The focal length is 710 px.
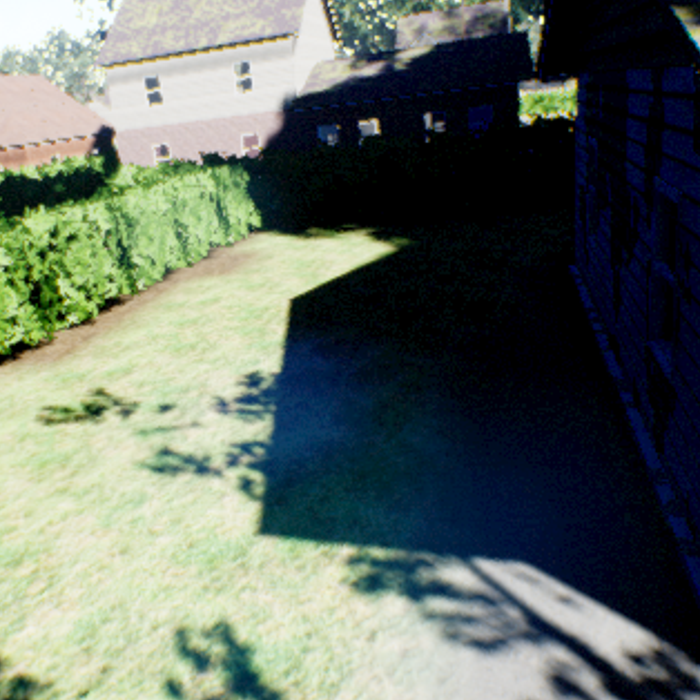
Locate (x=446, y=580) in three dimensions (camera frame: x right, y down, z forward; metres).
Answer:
(0.70, 1.78, 5.91)

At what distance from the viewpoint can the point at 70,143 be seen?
41970mm

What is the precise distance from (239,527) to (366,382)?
363 centimetres

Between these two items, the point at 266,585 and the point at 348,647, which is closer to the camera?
the point at 348,647

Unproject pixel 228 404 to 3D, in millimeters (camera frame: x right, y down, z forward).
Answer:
(-1642, 717, 9368)

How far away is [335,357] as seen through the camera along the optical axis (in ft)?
35.5

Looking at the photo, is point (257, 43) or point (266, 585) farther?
point (257, 43)

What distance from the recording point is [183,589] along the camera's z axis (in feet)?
19.1

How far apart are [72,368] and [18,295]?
6.05ft

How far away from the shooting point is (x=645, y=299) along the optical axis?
760 cm

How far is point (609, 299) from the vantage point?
9967 mm

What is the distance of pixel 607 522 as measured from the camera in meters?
6.62

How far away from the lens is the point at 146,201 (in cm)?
1530

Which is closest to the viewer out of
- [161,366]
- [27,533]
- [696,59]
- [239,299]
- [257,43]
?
[696,59]

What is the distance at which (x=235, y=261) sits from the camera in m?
18.1

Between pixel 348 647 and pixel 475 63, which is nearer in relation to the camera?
pixel 348 647

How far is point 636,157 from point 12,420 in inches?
321

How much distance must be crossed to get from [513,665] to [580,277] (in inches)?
367

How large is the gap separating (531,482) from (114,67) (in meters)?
35.3

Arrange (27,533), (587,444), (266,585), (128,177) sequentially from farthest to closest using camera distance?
(128,177)
(587,444)
(27,533)
(266,585)

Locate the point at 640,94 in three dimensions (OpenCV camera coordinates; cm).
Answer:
(275, -250, 747)

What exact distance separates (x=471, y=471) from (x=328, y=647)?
9.14 ft

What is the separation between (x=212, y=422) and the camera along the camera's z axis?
8.86m
